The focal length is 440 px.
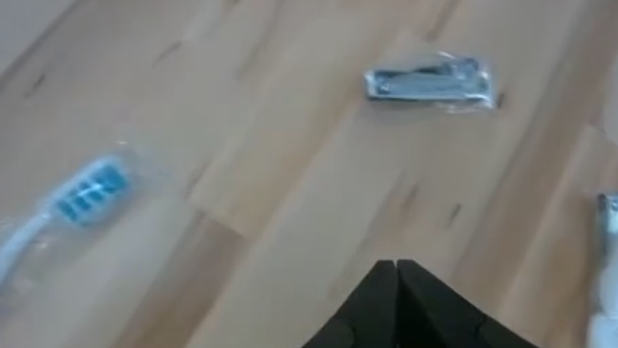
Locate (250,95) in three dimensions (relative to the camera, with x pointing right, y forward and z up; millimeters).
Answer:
(-28, 227, 39)

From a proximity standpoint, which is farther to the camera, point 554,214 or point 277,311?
point 554,214

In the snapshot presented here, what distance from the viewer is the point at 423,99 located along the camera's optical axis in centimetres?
24.2

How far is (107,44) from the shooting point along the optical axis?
22.0 cm

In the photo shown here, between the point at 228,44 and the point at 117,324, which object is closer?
the point at 117,324

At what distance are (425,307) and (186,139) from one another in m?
0.167

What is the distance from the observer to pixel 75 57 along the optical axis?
216mm

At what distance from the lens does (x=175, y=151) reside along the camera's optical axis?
215mm

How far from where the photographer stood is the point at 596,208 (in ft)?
0.825

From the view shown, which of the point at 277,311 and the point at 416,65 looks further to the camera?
the point at 416,65

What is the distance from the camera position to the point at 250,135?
0.223 metres

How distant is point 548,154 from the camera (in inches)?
9.97

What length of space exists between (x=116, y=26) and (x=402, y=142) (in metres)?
0.151

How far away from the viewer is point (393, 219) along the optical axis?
0.745ft

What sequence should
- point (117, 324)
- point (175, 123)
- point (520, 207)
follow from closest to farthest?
1. point (117, 324)
2. point (175, 123)
3. point (520, 207)

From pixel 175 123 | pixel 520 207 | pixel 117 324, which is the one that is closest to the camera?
pixel 117 324

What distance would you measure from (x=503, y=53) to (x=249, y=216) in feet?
0.594

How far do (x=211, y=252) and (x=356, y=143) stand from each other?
91 millimetres

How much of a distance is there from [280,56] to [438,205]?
115 mm

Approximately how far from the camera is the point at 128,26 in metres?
0.224

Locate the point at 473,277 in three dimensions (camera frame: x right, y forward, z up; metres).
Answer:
(0.090, 0.228, -0.057)

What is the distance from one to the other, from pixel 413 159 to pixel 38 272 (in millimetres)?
181

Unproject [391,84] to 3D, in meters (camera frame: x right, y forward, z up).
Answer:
(0.045, 0.234, 0.047)
